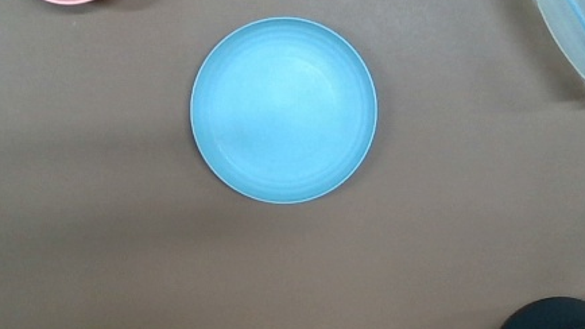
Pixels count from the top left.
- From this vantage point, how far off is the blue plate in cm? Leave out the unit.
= 57.5
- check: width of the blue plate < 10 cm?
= No
